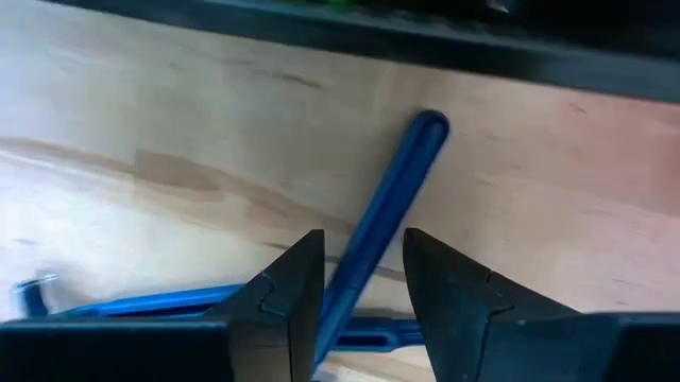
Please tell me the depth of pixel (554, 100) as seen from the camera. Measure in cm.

Approx. 10.3 cm.

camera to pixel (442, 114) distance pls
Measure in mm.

Approx. 108 mm.

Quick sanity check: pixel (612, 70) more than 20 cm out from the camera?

No.

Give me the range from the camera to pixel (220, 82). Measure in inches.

Approx. 4.5 in.

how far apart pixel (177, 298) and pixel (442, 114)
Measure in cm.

Approx. 12.9 cm.

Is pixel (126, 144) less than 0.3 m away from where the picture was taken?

Yes.

